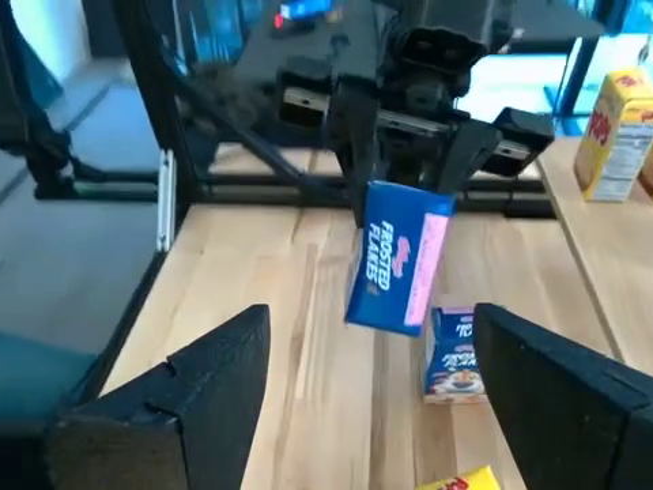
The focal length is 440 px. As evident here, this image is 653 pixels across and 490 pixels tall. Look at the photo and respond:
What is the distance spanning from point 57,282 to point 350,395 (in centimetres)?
168.7

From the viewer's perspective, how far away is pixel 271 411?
0.49 metres

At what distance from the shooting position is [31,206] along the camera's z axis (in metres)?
2.16

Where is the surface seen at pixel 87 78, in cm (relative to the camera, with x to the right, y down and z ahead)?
(-175.9, -122.9, 326.7)

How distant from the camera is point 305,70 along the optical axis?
0.28 m

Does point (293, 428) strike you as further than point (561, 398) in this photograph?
Yes

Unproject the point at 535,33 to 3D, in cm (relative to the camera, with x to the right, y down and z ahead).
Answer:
(43.2, -43.7, 89.9)

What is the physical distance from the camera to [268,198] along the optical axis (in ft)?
2.45

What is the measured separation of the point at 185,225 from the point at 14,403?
387 millimetres

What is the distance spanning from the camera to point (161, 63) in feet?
1.94

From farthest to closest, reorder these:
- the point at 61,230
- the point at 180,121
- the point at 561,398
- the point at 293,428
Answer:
the point at 61,230
the point at 180,121
the point at 293,428
the point at 561,398

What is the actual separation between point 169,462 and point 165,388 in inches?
0.46

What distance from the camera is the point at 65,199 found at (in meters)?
0.79

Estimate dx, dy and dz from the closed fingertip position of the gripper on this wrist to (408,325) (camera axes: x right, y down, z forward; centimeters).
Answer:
(2.8, 2.1, 10.6)

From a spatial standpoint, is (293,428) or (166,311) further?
(166,311)

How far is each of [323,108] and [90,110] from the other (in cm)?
312.2

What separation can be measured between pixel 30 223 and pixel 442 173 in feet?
7.55

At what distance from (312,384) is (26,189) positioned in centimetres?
235.7

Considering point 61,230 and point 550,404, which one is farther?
point 61,230

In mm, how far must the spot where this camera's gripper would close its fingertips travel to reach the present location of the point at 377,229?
108

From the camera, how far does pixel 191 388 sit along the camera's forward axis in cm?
6.6

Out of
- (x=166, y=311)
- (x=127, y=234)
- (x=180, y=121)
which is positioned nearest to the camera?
(x=166, y=311)

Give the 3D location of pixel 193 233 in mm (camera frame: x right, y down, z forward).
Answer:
(-212, -19, 713)

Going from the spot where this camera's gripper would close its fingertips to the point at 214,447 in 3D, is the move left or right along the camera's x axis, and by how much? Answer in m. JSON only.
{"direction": "left", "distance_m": 0.031}

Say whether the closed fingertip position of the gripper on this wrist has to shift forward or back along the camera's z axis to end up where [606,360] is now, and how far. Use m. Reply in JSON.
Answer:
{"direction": "back", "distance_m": 0.036}

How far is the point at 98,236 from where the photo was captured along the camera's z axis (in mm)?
1973

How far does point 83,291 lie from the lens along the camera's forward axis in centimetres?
173.5
